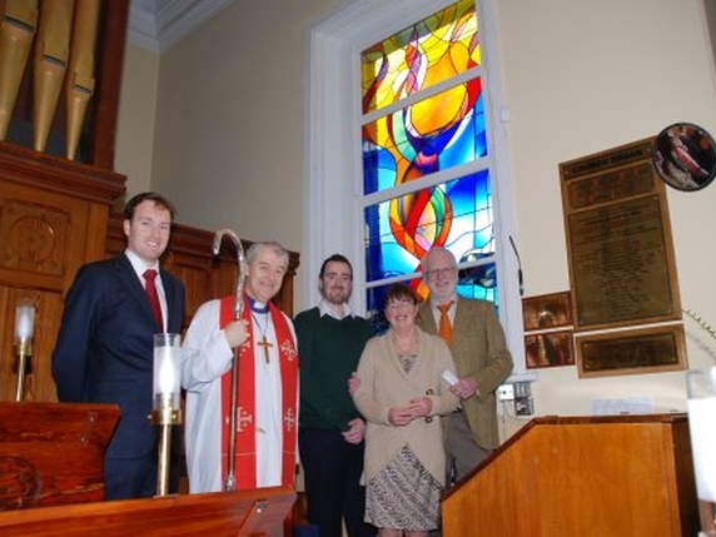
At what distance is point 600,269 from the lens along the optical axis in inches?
120

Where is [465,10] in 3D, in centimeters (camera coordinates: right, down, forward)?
(67, -162, 422)

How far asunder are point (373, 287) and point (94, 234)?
176cm

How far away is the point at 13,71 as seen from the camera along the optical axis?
343 cm

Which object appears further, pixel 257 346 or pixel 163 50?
pixel 163 50

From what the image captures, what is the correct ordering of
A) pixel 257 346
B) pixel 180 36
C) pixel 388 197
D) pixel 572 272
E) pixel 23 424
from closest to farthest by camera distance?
pixel 23 424, pixel 257 346, pixel 572 272, pixel 388 197, pixel 180 36

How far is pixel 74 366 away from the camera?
2.22 metres

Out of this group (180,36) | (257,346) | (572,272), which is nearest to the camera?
(257,346)

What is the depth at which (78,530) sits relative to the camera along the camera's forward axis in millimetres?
1012

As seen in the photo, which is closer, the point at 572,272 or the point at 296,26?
the point at 572,272

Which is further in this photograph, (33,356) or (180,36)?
(180,36)

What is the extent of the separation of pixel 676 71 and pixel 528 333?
1354 mm

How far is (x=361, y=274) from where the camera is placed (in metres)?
4.40

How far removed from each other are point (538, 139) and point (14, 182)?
8.38 feet

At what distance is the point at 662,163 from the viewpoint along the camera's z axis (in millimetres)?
2934

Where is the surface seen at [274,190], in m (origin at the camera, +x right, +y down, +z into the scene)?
(-0.60, -0.56, 4.87)

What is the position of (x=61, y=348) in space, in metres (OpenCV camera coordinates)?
(-0.97, 0.26, 2.21)

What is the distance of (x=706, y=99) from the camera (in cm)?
289

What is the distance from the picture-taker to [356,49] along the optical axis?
4.95 metres

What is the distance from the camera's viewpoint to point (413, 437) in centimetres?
268

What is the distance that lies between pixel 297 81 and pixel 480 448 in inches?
122

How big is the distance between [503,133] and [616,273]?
1.03 meters

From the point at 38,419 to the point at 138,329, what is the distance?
90 cm
